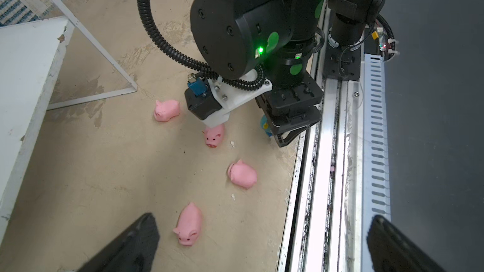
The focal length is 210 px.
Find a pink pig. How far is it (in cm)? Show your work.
Position in the image: (187, 229)
Edges: (178, 219), (200, 229)
Apparent span = √((200 - 178)² + (229 - 219)²) = 24 px
Actual span ≈ 3.3 cm
Depth = focal length × actual span / apparent span = 210 × 3.3 / 24 = 28.9 cm
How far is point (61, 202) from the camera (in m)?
0.333
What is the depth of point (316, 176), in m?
0.337
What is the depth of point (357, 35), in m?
0.409
